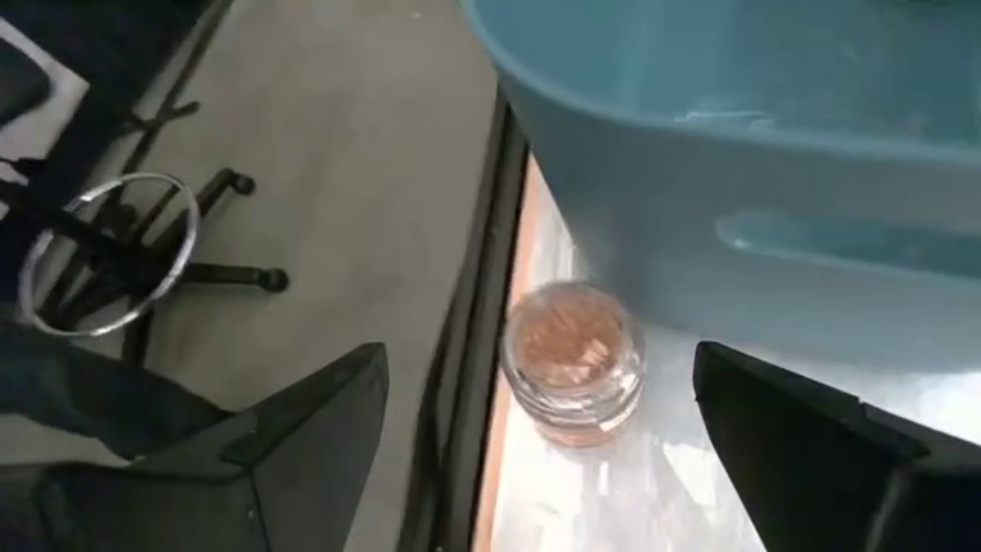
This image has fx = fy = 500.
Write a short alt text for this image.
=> A robot gripper over a small clear jar next to a blue-teal plastic bin at the edge of a table.
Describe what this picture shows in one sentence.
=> Two dark gripper fingers reach toward a small clear jar with orange-brown contents, which sits near the edge of a shiny light surface beside a blue-teal plastic bin, with a wheeled chair base on the grey floor to the left.
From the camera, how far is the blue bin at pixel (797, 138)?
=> around 7.6 cm
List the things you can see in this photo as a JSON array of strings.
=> ["gripper fingers", "small clear jar with orange-brown contents", "blue-teal plastic bin", "shiny light tabletop", "wheeled chair base with a metal ring", "grey floor"]
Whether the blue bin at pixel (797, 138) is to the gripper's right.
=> yep
